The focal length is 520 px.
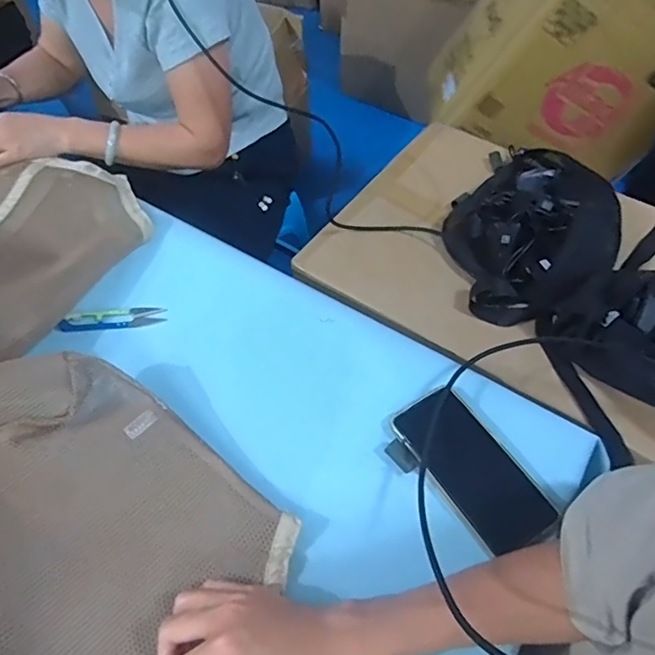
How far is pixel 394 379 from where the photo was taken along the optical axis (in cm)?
56.5

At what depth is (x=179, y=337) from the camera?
1.960 feet

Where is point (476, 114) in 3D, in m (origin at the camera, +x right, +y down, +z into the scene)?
(0.297, -0.422, 1.025)

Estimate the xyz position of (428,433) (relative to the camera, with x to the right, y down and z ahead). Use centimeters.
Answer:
(10.2, 10.6, 51.7)

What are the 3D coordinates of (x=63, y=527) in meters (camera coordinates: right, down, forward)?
(-0.233, 0.176, 0.455)

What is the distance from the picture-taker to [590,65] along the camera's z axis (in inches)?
36.77

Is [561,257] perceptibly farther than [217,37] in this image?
No

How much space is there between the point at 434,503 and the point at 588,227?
17.01 inches

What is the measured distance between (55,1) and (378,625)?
102.3 cm

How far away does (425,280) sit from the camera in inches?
27.37

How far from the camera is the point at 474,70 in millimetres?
997

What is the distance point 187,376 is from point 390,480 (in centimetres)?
24.4

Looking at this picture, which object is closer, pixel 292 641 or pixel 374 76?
pixel 292 641

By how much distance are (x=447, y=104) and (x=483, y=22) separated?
0.530 feet

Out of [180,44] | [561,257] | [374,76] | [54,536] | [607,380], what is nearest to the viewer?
[54,536]

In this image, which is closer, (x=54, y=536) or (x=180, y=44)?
(x=54, y=536)

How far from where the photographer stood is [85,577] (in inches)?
17.48

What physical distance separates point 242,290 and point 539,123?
752 mm

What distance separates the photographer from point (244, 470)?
1.666ft

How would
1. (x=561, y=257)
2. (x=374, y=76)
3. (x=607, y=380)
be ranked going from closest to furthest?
(x=607, y=380) < (x=561, y=257) < (x=374, y=76)

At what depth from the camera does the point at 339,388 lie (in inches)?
21.98

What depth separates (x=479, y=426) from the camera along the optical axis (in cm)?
51.7

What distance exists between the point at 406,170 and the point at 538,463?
19.47 inches
